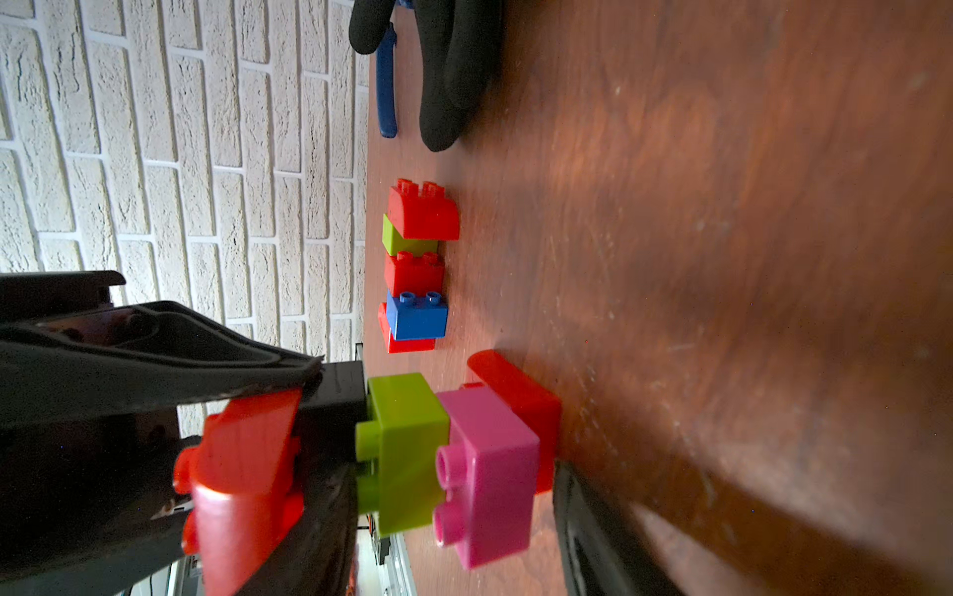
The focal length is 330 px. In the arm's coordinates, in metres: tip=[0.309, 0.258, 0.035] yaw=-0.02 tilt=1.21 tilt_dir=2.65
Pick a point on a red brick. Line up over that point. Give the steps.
Red brick: at (519, 397)
Spot straight below the gripper: (462, 483)
Error right in the picture ≈ -0.006 m (measured in the arm's xy plane; from this camera angle, the point appears right of the landing spot)
Error up in the picture ≈ 0.018 m
Picture right, in the arm's axes = (cos(yaw), sin(yaw)) = (cos(-0.02), sin(-0.02)) = (1.000, -0.020)
Picture up, in the arm's axes = (-sin(yaw), cos(yaw)) = (0.020, 1.000)
Move = error right × picture right + error up × picture up = -0.006 × (1.000, -0.020) + 0.018 × (0.020, 1.000) = (-0.006, 0.018) m
New position = tip + move = (0.309, 0.258) + (-0.006, 0.018) = (0.303, 0.276) m
Length of the move = √((-0.006)² + 0.018²) = 0.019 m
Lined up before the move (within 0.02 m)? 0.019 < 0.02, so yes
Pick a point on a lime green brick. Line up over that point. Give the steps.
Lime green brick: at (407, 454)
Spot straight below the gripper: (462, 483)
Error right in the picture ≈ -0.003 m
Error up in the picture ≈ 0.009 m
Picture right, in the arm's axes = (cos(yaw), sin(yaw)) = (cos(-0.02), sin(-0.02)) = (1.000, -0.020)
Picture up, in the arm's axes = (-sin(yaw), cos(yaw)) = (0.020, 1.000)
Move = error right × picture right + error up × picture up = -0.003 × (1.000, -0.020) + 0.009 × (0.020, 1.000) = (-0.003, 0.009) m
New position = tip + move = (0.309, 0.258) + (-0.003, 0.009) = (0.306, 0.267) m
Length of the move = √((-0.003)² + 0.009²) = 0.009 m
Lined up before the move (within 0.02 m)? 0.009 < 0.02, so yes
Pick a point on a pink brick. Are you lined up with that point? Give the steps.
Pink brick: at (489, 474)
Spot straight below the gripper: (462, 483)
Error right in the picture ≈ 0.015 m
Error up in the picture ≈ 0.009 m
Picture right, in the arm's axes = (cos(yaw), sin(yaw)) = (cos(-0.02), sin(-0.02)) = (1.000, -0.020)
Picture up, in the arm's axes = (-sin(yaw), cos(yaw)) = (0.020, 1.000)
Move = error right × picture right + error up × picture up = 0.015 × (1.000, -0.020) + 0.009 × (0.020, 1.000) = (0.015, 0.009) m
New position = tip + move = (0.309, 0.258) + (0.015, 0.009) = (0.324, 0.267) m
Length of the move = √(0.015² + 0.009²) = 0.017 m
Lined up (within 0.02 m)? 0.017 < 0.02, so yes
